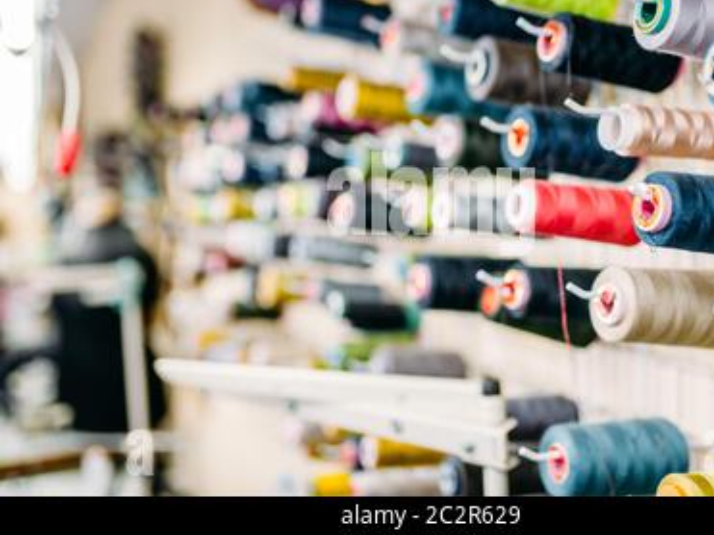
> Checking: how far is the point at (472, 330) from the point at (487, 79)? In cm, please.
about 35.6 centimetres
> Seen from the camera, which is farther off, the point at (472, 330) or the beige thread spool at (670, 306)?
the point at (472, 330)
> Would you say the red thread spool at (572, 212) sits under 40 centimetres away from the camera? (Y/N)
N
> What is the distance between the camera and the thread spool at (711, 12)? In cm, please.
about 81.4 centimetres
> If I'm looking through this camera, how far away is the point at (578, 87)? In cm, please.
about 101.6 centimetres
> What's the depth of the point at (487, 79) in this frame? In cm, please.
about 100.6 centimetres
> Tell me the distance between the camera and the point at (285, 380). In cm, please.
about 105.6 centimetres
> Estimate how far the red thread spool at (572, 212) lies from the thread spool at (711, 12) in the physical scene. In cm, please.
about 18.1 centimetres
